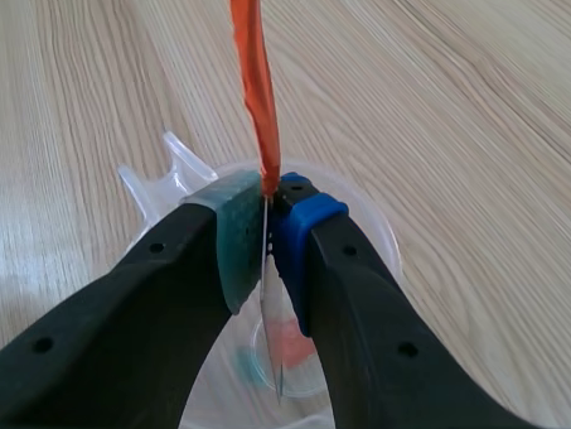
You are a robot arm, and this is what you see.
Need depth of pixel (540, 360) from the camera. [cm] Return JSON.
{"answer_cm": 21.7}

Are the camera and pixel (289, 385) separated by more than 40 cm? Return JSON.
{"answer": false}

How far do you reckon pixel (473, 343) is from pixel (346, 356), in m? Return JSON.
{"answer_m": 0.173}

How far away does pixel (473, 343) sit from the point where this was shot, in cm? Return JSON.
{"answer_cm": 22.6}

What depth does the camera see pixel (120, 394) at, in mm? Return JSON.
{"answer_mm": 75}

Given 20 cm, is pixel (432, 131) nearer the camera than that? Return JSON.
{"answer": false}

